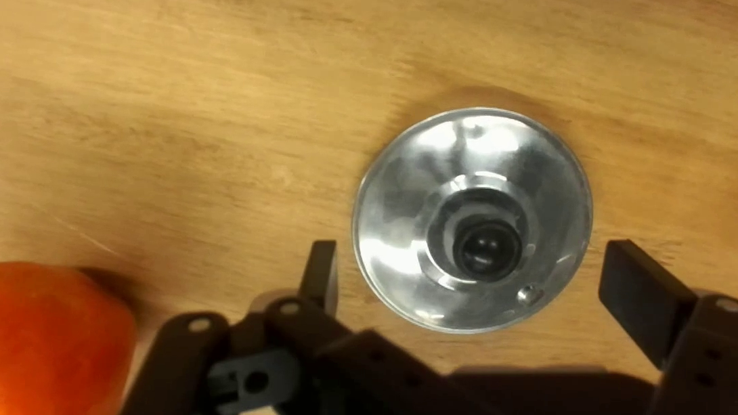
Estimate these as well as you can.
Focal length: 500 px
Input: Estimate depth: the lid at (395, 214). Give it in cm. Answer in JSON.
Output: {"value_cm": 19.7}
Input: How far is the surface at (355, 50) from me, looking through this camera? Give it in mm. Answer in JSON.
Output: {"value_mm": 188}
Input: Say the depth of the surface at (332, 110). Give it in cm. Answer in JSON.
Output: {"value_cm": 19.5}
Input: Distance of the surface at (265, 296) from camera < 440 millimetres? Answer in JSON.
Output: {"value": true}
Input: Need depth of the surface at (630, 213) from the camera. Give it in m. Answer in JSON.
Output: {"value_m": 0.207}
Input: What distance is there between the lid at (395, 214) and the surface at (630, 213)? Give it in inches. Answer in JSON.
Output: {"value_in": 3.9}
